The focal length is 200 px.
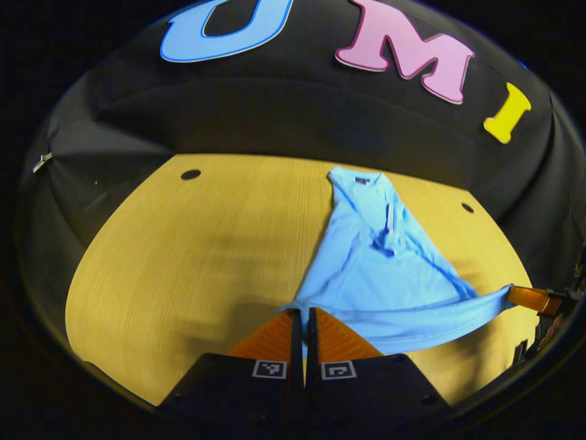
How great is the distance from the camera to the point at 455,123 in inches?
12.25

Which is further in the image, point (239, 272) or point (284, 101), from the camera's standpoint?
point (284, 101)

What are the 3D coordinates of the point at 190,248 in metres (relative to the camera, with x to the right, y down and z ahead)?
(-0.165, 0.050, 0.281)

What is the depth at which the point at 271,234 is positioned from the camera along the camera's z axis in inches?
12.57

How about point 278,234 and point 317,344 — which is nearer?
point 317,344

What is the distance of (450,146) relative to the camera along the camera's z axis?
0.39m

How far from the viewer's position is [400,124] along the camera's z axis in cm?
36.4

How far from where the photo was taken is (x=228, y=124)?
16.21 inches

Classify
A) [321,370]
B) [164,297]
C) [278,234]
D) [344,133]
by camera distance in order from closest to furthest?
1. [321,370]
2. [164,297]
3. [278,234]
4. [344,133]

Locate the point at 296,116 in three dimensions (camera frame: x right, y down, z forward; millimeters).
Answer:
(3, -266, 385)

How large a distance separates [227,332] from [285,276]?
4.68 inches

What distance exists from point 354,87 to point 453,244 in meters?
0.46

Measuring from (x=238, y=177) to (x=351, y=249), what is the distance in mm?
317

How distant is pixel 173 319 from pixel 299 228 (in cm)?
25.8

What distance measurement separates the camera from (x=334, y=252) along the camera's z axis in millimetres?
287

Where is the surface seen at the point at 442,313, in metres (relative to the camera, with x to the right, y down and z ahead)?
(0.212, 0.152, 0.189)

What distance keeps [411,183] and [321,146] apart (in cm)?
30.2

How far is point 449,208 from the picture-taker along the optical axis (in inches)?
17.62

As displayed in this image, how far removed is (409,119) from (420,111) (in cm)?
3.9

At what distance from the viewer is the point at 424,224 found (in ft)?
1.25

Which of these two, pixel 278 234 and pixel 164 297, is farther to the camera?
pixel 278 234

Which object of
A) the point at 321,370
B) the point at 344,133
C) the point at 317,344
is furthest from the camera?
the point at 344,133

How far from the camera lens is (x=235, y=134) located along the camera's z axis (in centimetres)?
44.7
